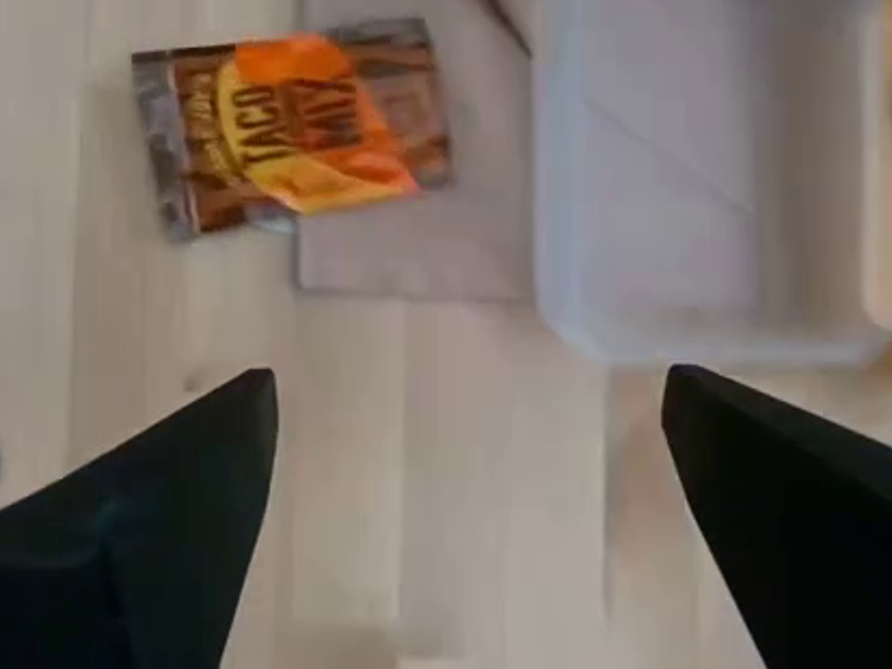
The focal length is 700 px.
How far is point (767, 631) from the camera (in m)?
0.082
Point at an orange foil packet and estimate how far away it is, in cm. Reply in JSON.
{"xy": [294, 117], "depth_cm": 29.1}
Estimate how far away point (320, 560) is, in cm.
29.8
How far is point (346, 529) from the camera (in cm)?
30.0
